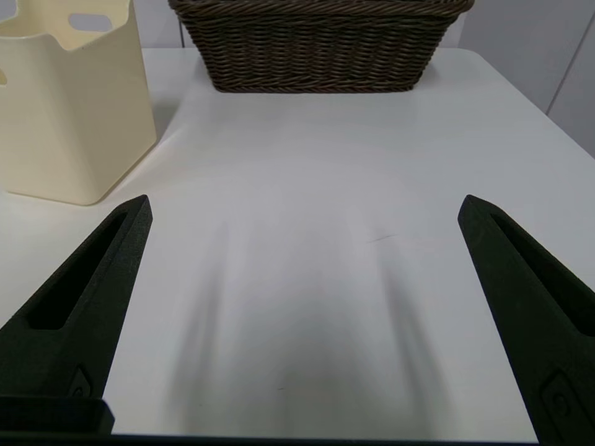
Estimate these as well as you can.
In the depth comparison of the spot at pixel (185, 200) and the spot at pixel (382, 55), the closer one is the spot at pixel (185, 200).
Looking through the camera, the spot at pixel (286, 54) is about 41.2 cm away.
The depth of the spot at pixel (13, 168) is 26.8 cm.
